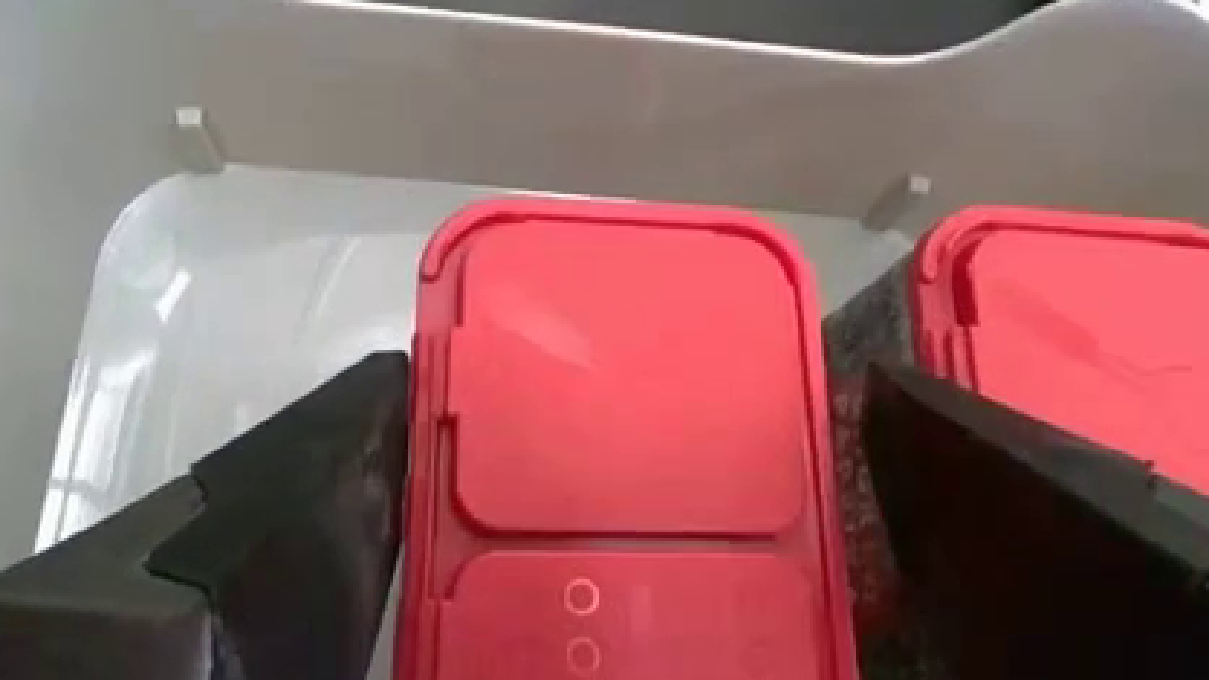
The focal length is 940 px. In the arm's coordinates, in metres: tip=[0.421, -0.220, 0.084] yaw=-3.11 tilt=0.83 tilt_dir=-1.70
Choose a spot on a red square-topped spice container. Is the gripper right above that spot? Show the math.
Red square-topped spice container: at (626, 467)
Spot straight below the gripper: (644, 390)
Gap right in the image ≈ -0.004 m
Gap up in the image ≈ -0.011 m
Image right, in the arm's axes = (cos(yaw), sin(yaw)) = (cos(-3.11), sin(-3.11)) = (-1.000, -0.032)
Image up, in the arm's axes = (-sin(yaw), cos(yaw)) = (0.032, -1.000)
Move = gap right × image right + gap up × image up = -0.004 × (-1.000, -0.032) + (-0.011) × (0.032, -1.000) = (0.004, 0.011) m
Goal = tip + move = (0.421, -0.220) + (0.004, 0.011) = (0.425, -0.209) m
Distance to move = √(0.004² + 0.011²) = 0.012 m
Lined up (within 0.02 m)? 0.012 < 0.02, so yes
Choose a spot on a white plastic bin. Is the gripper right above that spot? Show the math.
White plastic bin: at (24, 27)
Spot straight below the gripper: (644, 390)
Gap right in the image ≈ -0.084 m
Gap up in the image ≈ 0.054 m
Image right, in the arm's axes = (cos(yaw), sin(yaw)) = (cos(-3.11), sin(-3.11)) = (-1.000, -0.032)
Image up, in the arm's axes = (-sin(yaw), cos(yaw)) = (0.032, -1.000)
Move = gap right × image right + gap up × image up = -0.084 × (-1.000, -0.032) + 0.054 × (0.032, -1.000) = (0.086, -0.051) m
Goal = tip + move = (0.421, -0.220) + (0.086, -0.051) = (0.507, -0.271) m
Distance to move = √(0.086² + (-0.051)²) = 0.100 m
Lined up (within 0.02 m)? 0.100 ≥ 0.02, so no
